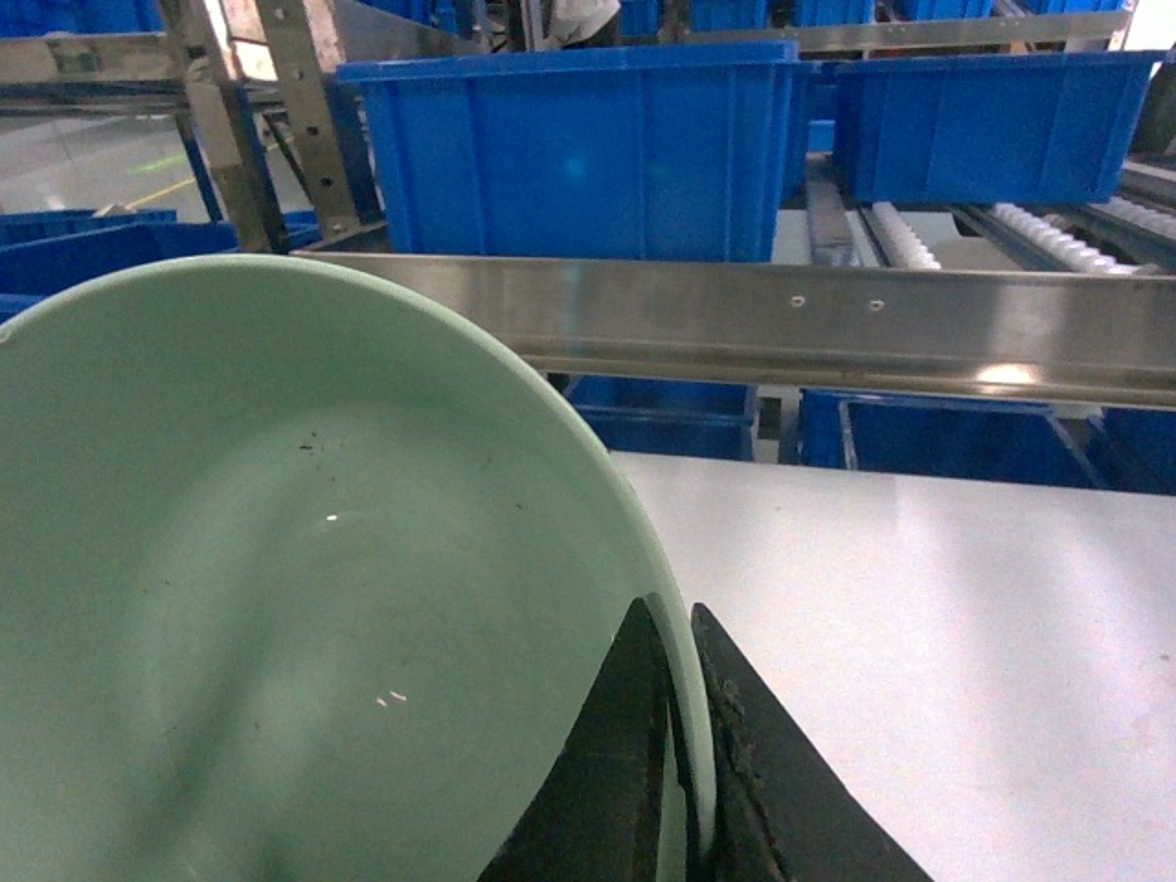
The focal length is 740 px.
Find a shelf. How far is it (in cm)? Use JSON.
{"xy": [772, 322], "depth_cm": 58.6}
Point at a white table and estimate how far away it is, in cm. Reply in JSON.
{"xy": [956, 644], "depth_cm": 49.2}
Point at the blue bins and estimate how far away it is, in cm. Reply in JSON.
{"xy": [588, 157], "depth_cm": 57.2}
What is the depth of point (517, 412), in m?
0.084
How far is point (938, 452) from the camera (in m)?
1.294
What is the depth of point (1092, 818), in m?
0.390
